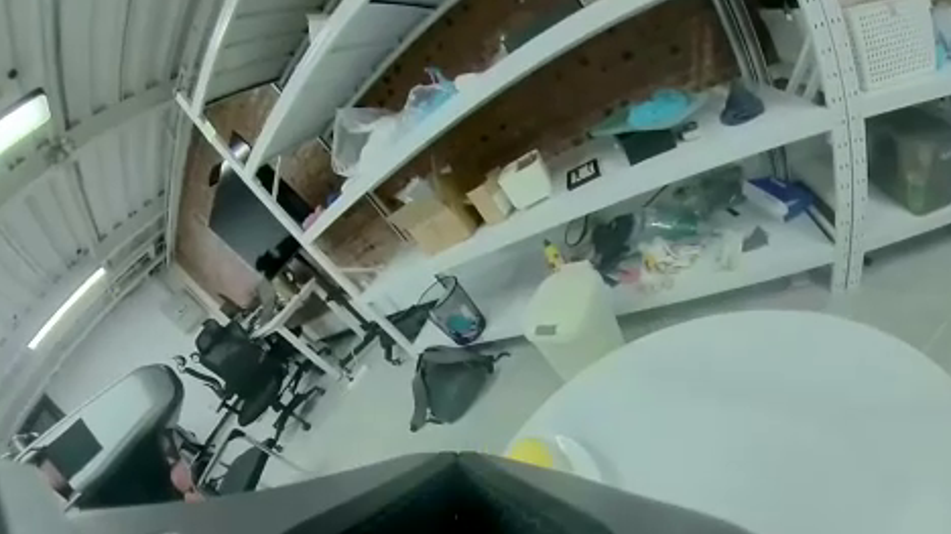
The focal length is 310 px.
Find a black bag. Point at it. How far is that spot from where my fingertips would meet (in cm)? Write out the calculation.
Where the fingertips would meet: at (440, 447), depth ~ 10.7 cm
Black bag: at (452, 378), depth ~ 138.8 cm
Ahead = object depth - fingertip depth = 138.8 - 10.7 = 128.1 cm
Right of the fingertips ~ -2.9 cm
Down from the fingertips ~ 29.4 cm
Total distance = sqrt(ahead**2 + right**2 + down**2) = sqrt(128.1**2 + (-2.9)**2 + 29.4**2) = 131.5 cm
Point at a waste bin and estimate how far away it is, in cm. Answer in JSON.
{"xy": [574, 331], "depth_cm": 78.7}
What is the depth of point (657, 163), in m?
0.70
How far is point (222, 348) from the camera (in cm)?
222.9
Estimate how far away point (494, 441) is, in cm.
112.1
